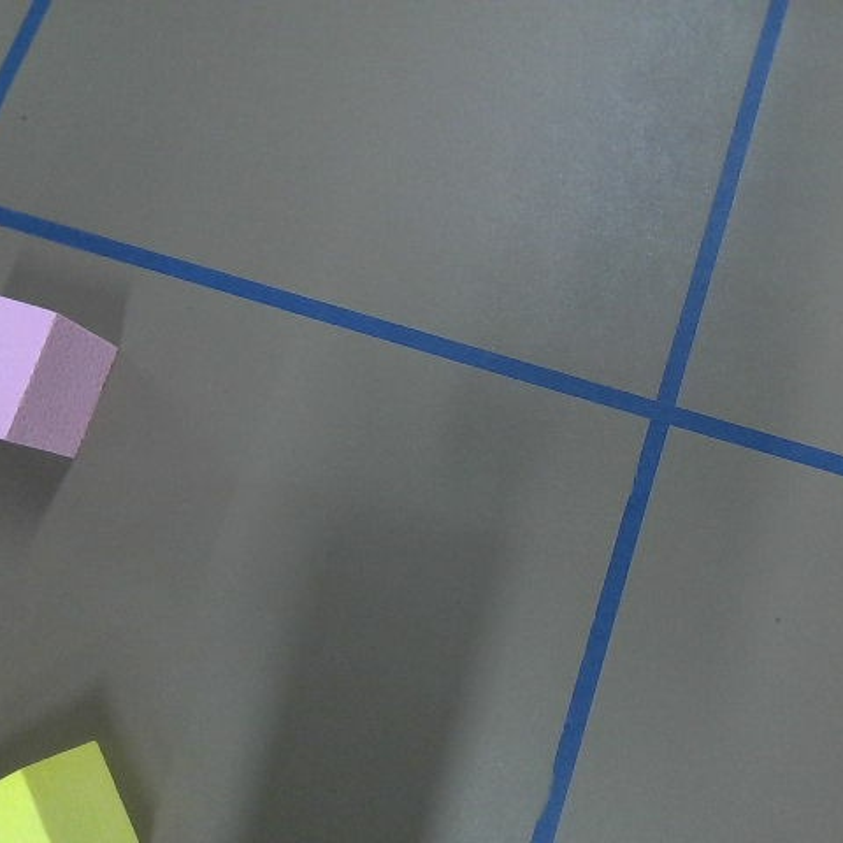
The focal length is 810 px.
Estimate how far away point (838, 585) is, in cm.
40.2
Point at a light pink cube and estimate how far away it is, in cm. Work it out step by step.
Location: (34, 369)
Edges: (2, 437), (40, 309)
Size in the image = sqrt((40 - 2)^2 + (437 - 309)^2) = 134 px
True size: about 5.9 cm
Depth = focal length * true size / size in the image = 810 * 5.9 / 134 = 35.7 cm
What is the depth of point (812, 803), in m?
0.383
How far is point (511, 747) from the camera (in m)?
0.387
